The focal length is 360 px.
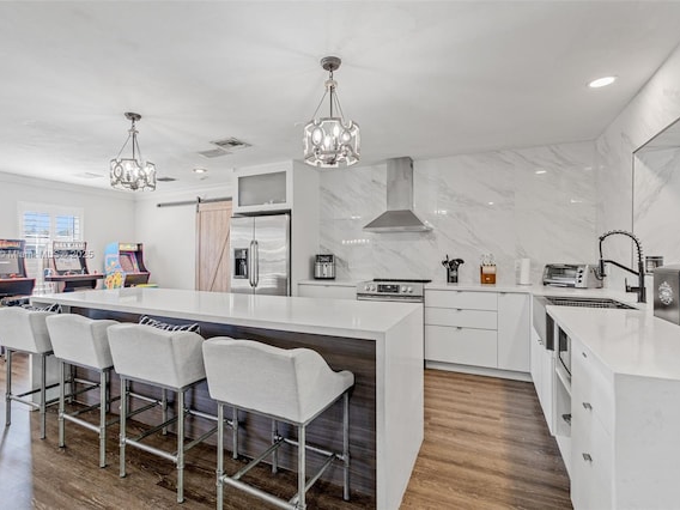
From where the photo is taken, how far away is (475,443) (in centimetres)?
245

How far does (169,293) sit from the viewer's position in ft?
9.83

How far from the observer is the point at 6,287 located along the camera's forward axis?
4469 mm

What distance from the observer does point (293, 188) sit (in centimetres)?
457

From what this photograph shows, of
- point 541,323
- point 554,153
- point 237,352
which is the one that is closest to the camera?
point 237,352

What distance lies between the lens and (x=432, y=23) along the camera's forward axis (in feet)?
6.16

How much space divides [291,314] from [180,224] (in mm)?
5275

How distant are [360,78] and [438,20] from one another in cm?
69

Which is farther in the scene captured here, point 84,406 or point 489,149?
point 489,149

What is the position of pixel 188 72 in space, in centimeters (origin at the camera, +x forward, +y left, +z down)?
(231, 100, -120)

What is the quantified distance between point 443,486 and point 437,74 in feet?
8.23

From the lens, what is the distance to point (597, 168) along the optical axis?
3.87 metres

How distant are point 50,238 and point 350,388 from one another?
6023 mm

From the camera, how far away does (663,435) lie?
3.52 ft

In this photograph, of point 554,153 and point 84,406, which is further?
point 554,153

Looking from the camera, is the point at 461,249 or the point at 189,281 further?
the point at 189,281

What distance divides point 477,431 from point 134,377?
7.53ft

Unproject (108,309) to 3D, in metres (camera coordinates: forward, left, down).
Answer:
(2.41, 1.61, 0.38)

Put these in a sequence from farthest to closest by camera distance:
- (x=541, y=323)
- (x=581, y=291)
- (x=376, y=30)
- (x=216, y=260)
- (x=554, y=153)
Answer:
(x=216, y=260), (x=554, y=153), (x=581, y=291), (x=541, y=323), (x=376, y=30)

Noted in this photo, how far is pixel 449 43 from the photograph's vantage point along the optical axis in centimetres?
207

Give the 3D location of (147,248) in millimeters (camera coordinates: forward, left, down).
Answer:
(6776, 3731, -126)

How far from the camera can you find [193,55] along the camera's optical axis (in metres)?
2.12

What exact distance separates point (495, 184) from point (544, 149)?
614 mm
